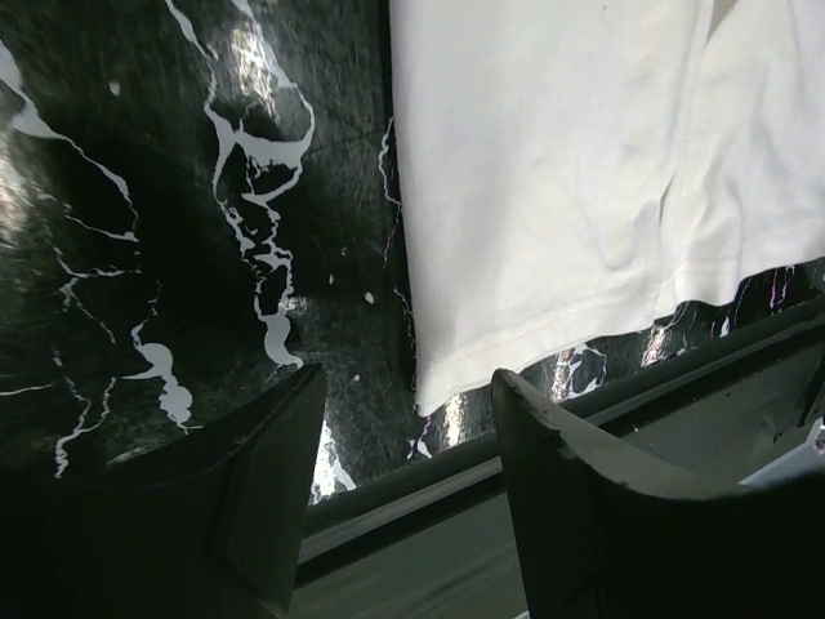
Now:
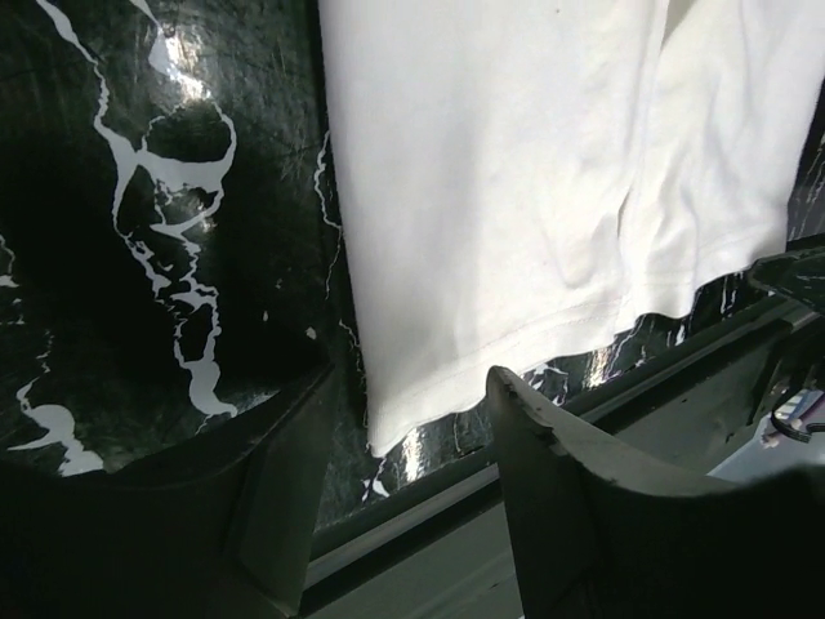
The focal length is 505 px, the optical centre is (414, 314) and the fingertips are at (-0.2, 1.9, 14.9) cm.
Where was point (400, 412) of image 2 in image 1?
[445, 376]
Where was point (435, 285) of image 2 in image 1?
[480, 260]
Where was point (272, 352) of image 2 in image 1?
[335, 312]
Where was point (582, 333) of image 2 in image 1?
[621, 314]
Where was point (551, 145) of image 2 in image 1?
[595, 132]
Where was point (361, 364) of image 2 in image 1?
[412, 329]
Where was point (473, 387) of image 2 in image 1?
[513, 358]
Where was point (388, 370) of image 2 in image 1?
[435, 337]
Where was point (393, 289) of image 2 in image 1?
[442, 262]
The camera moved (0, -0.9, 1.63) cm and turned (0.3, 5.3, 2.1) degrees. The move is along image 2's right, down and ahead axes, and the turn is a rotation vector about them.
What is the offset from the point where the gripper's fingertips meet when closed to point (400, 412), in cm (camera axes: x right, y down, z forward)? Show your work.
Same point in image 1: (445, 376)
Lens distortion: small
Without the rotation = (445, 376) rotated by (-0.3, -5.3, -2.1) degrees = (401, 378)
Disparity in y = 378 - 412 = -34 px
Pixels from centre = 378 - 314 = 64 px
Depth = (focal length · move down - pixels from centre · move ahead) / disparity = (505 · (-0.9) - 64 · 1.63) / (-34) = (-454.5 - 104.32) / (-34) = -558.82 / (-34) = 16.4 cm
Right of the camera = (x - centre x) · depth / focal length = (400 - 414) · 16.4 / 505 = -0.5 cm
Down from the camera = (y - centre y) · depth / focal length = (412 - 314) · 16.4 / 505 = 3.2 cm
Offset = (right, down, depth) - fingertips = (-0.5, 3.2, 16.4) - (-0.2, 1.9, 14.9) = (-0.3, 1.3, 1.5) cm
Between the fingers? no
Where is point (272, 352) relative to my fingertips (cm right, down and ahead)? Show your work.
Same point in image 1: (335, 312)
Lens distortion: small
Without the rotation = (335, 312) rotated by (-0.3, -5.3, -2.1) degrees = (286, 318)
Disparity in y = 318 - 352 = -34 px
Pixels from centre = 318 - 314 = 4 px
Depth = (focal length · move down - pixels from centre · move ahead) / disparity = (505 · (-0.9) - 4 · 1.63) / (-34) = (-454.5 - 6.52) / (-34) = -461.02 / (-34) = 13.6 cm
Right of the camera = (x - centre x) · depth / focal length = (272 - 414) · 13.6 / 505 = -3.8 cm
Down from the camera = (y - centre y) · depth / focal length = (352 - 314) · 13.6 / 505 = 1.0 cm
Offset = (right, down, depth) - fingertips = (-3.8, 1.0, 13.6) - (-0.2, 1.9, 14.9) = (-3.6, -0.9, -1.3) cm
Between the fingers? maybe
